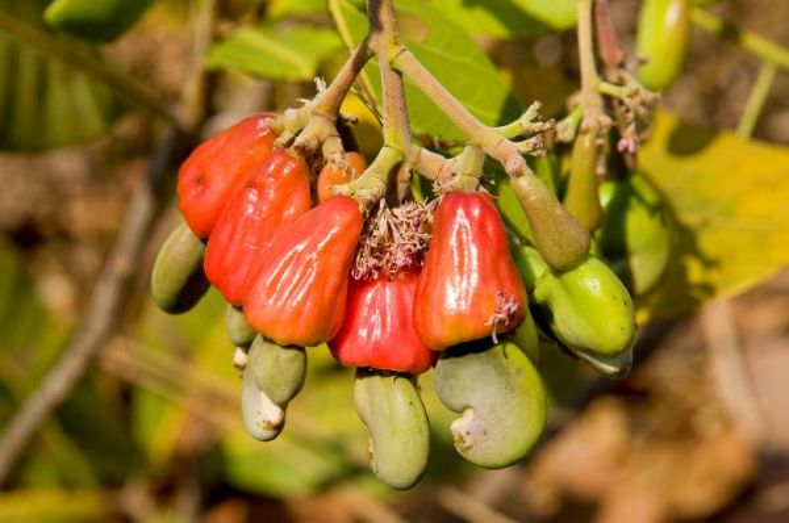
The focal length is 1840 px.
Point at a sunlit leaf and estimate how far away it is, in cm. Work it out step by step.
Location: (275, 51)
Edges: (208, 54), (339, 46)
Apparent size = √((339 − 208)² + (54 − 46)²) = 131 px
True size ≈ 4.9 cm
Distance from the camera = focal length × true size ÷ apparent size = 1840 × 4.9 ÷ 131 = 68.8 cm
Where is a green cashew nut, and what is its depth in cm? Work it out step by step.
Location: (583, 309)
Edges: (521, 246), (630, 365)
Apparent size = √((630 − 521)² + (365 − 246)²) = 161 px
True size ≈ 4.2 cm
Distance from the camera = focal length × true size ÷ apparent size = 1840 × 4.2 ÷ 161 = 48.0 cm
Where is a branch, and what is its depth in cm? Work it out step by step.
Location: (462, 116)
Edges: (396, 54), (529, 174)
Apparent size = √((529 − 396)² + (174 − 54)²) = 179 px
True size ≈ 4.5 cm
Distance from the camera = focal length × true size ÷ apparent size = 1840 × 4.5 ÷ 179 = 46.3 cm
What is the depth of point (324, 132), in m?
0.48
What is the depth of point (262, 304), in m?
0.46
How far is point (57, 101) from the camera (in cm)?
77.2
